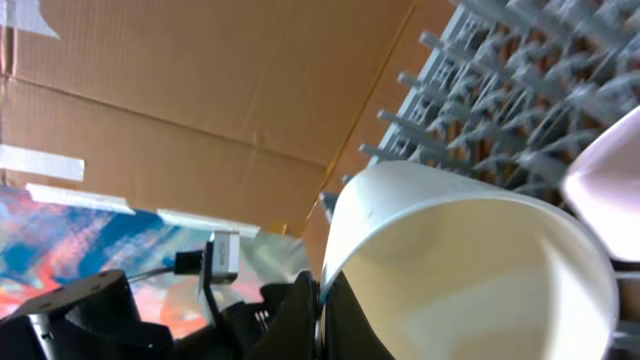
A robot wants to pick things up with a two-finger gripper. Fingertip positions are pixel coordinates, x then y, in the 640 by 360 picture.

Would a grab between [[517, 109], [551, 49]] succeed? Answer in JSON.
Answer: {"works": true}

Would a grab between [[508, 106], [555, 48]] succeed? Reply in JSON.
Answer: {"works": true}

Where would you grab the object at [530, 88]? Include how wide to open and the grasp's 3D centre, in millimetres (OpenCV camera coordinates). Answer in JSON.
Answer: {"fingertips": [[523, 96], [546, 65]], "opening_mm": 33, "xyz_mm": [216, -97, 319]}

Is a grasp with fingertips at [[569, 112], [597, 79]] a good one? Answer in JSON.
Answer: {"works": false, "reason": "slips"}

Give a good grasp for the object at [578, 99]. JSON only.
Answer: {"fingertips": [[571, 84], [597, 106]]}

